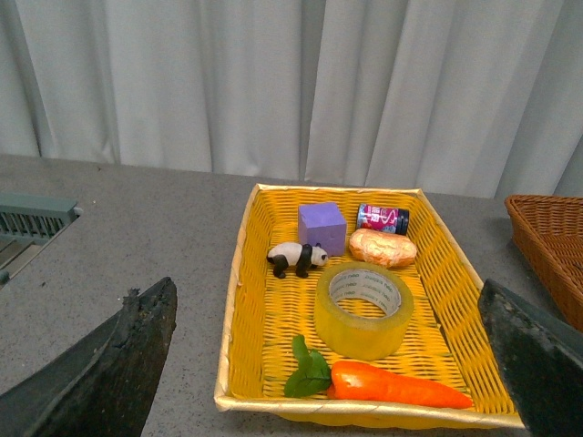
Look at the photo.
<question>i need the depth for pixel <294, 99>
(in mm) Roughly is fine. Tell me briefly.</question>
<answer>The distance from the camera to pixel <294, 99> is 669 mm.</answer>
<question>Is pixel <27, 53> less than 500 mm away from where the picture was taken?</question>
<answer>nope</answer>
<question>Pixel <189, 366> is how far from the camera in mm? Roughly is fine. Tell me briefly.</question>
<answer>The depth of pixel <189, 366> is 384 mm.</answer>
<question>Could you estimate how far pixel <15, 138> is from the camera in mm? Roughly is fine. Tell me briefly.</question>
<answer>The camera sees pixel <15, 138> at a depth of 779 mm.</answer>
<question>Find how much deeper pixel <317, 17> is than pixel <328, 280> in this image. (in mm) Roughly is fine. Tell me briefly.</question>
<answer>Pixel <317, 17> is more remote from the camera than pixel <328, 280> by 179 mm.</answer>
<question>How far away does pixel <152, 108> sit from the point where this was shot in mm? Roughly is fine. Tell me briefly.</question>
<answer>The distance from the camera to pixel <152, 108> is 706 mm.</answer>
